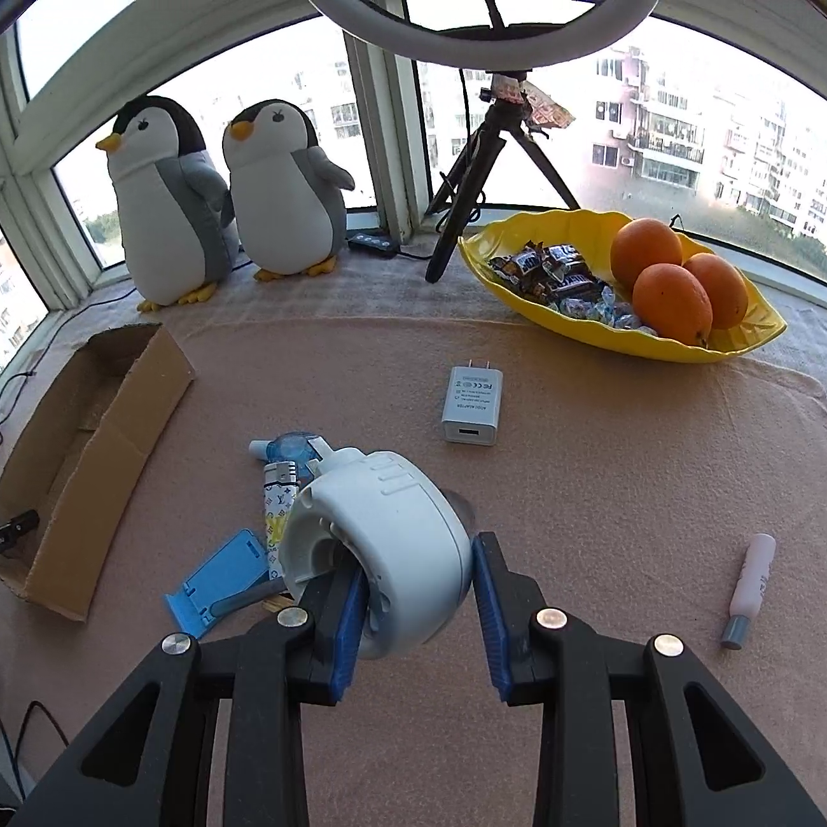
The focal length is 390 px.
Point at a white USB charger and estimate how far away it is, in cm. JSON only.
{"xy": [470, 417], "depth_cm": 23.6}
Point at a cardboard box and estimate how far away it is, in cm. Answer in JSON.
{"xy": [88, 481], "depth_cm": 20.7}
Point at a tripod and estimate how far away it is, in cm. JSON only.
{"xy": [506, 116], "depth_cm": 24.5}
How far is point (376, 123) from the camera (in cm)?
29.8
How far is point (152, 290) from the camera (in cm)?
40.6
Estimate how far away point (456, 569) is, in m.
0.099
